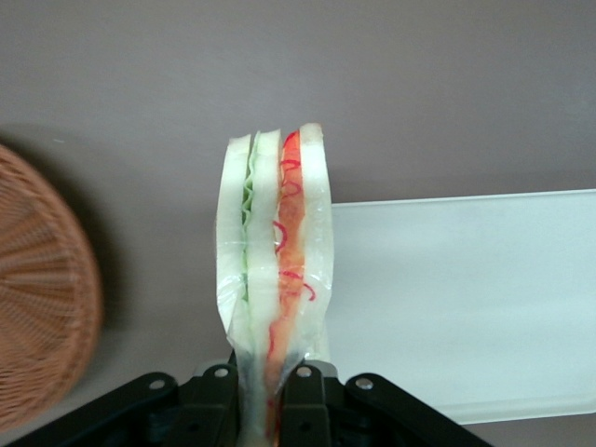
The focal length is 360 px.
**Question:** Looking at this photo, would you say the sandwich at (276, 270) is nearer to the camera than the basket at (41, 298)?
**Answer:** yes

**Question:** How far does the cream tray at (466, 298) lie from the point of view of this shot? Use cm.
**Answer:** Close to 38.8 centimeters.

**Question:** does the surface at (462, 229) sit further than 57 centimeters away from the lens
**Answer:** no

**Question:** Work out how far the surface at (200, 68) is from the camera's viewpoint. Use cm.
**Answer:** The surface at (200, 68) sits about 33.1 centimeters away.

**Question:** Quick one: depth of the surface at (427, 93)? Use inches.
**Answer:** It's 13.6 inches away.

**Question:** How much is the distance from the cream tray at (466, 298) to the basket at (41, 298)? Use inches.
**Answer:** Just about 17.1 inches.

